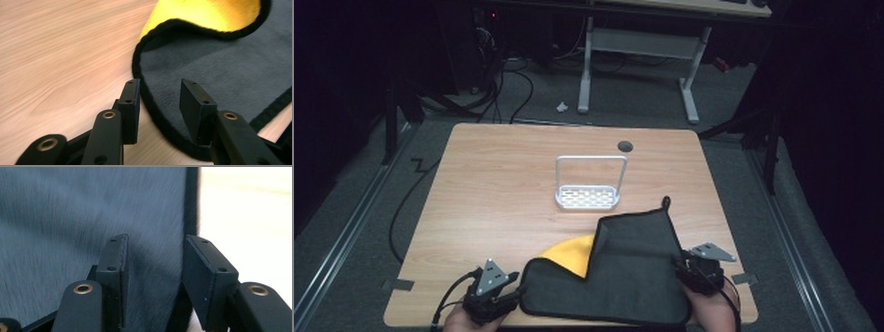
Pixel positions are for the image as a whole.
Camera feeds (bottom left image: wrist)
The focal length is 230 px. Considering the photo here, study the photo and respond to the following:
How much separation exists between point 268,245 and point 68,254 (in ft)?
0.416

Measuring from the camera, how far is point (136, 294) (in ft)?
0.377

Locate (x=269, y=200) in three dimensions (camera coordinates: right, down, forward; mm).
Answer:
(89, -35, 166)

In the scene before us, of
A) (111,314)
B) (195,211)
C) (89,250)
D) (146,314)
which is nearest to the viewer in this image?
(111,314)

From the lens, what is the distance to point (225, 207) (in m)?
0.160

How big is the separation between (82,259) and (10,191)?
8.1cm

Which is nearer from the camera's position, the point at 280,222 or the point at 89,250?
the point at 89,250

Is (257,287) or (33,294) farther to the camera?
(33,294)

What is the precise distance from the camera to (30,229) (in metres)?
0.145

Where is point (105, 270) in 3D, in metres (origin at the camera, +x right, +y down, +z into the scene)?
(-0.014, 0.007, 0.075)

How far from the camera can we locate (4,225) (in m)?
0.147

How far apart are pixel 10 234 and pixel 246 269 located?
0.152m

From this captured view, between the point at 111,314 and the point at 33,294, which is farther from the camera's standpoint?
the point at 33,294

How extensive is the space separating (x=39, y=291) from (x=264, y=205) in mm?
158

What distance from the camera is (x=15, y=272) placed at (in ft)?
0.418

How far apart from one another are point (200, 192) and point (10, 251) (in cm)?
13.3

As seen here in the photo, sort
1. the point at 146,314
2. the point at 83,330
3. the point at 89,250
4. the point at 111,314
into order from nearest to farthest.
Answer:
the point at 83,330 < the point at 111,314 < the point at 146,314 < the point at 89,250

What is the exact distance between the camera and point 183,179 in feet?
0.545

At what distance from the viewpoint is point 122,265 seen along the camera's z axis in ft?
0.270

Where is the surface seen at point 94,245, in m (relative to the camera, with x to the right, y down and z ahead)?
(-0.031, -0.003, 0.135)

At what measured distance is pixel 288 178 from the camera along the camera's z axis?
17.7 centimetres

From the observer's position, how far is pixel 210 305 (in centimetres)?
7.9

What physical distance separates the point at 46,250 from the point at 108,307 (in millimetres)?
78
